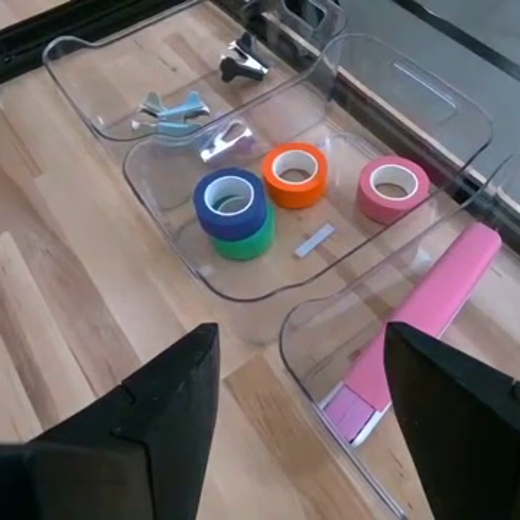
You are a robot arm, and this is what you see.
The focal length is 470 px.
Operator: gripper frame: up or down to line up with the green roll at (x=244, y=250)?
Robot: down
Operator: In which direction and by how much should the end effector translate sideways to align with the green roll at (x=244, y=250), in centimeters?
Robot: 2.6 centimeters to the left
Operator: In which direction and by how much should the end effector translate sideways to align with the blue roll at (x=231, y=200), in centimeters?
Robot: 3.7 centimeters to the left
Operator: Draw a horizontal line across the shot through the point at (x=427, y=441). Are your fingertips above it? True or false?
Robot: true
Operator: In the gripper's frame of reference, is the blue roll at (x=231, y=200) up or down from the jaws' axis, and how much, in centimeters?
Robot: 3.9 centimeters down
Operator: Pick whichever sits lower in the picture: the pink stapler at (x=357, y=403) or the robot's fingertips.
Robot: the pink stapler at (x=357, y=403)
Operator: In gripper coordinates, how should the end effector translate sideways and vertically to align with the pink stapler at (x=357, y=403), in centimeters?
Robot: 5.1 centimeters to the right and 13.8 centimeters down
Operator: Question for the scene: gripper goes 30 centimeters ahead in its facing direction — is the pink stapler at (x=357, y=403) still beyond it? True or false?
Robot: false
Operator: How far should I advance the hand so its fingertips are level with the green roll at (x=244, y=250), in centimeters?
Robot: 29.5 centimeters
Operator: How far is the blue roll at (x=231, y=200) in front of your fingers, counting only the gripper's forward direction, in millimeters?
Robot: 306 millimeters
